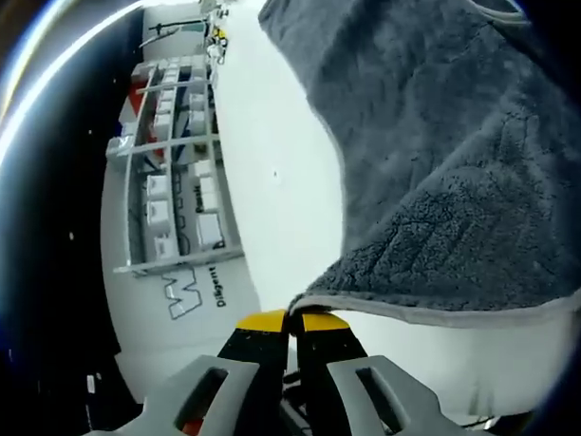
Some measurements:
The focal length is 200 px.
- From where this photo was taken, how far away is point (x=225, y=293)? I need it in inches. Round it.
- 89 in
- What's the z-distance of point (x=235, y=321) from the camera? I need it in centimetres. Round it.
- 215 cm
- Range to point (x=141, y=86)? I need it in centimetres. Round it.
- 285 cm
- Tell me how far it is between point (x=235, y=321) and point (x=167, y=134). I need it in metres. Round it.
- 2.77 m
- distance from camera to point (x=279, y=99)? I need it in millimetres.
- 365 mm
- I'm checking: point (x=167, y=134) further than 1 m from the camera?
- yep
